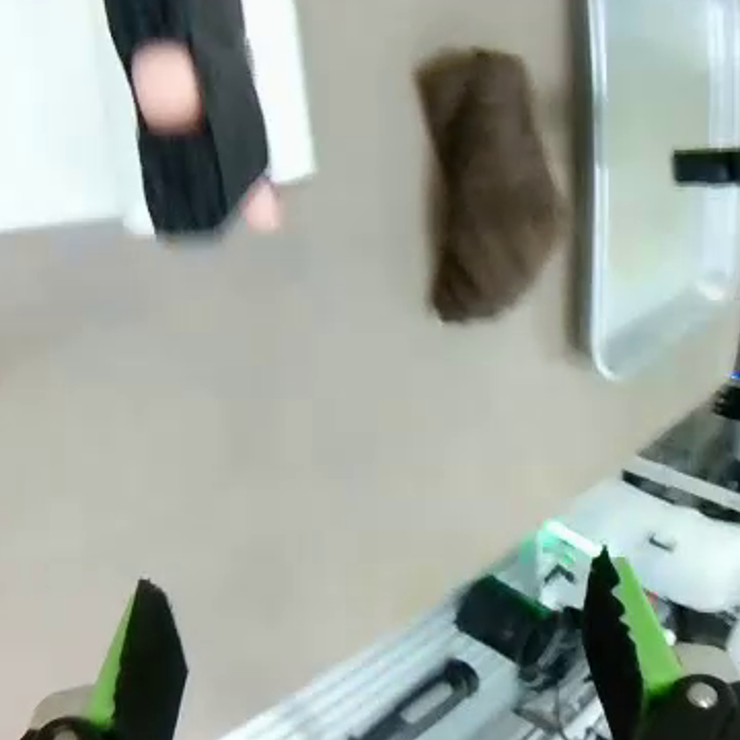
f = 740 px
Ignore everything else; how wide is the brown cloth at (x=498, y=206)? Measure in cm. 7.1 cm
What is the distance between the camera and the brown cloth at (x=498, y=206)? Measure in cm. 42.3 cm
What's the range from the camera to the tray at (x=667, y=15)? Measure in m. 0.563 m
